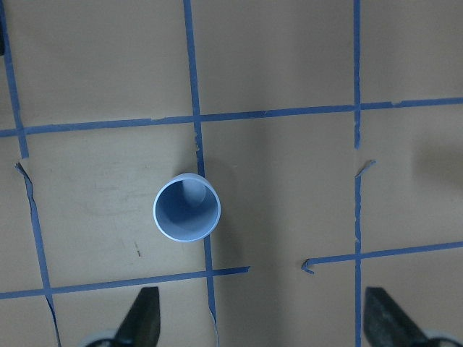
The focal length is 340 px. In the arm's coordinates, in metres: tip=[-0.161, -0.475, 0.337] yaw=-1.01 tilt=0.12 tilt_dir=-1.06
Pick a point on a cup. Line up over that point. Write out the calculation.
Cup: pixel (187, 202)
Spot straight below the gripper: (216, 186)
Gap right in the image ≈ -0.046 m
Gap up in the image ≈ -0.022 m
Image right, in the arm's axes = (cos(yaw), sin(yaw)) = (cos(-1.01), sin(-1.01)) = (0.532, -0.847)
Image up, in the arm's axes = (-sin(yaw), cos(yaw)) = (0.847, 0.532)
Move = gap right × image right + gap up × image up = -0.046 × (0.532, -0.847) + (-0.022) × (0.847, 0.532) = (-0.043, 0.027) m
New position = tip + move = (-0.161, -0.475) + (-0.043, 0.027) = (-0.204, -0.448) m
Distance to move = √((-0.043)² + 0.027²) = 0.051 m
Already lined up (within 0.02 m)? 0.051 ≥ 0.02, so no
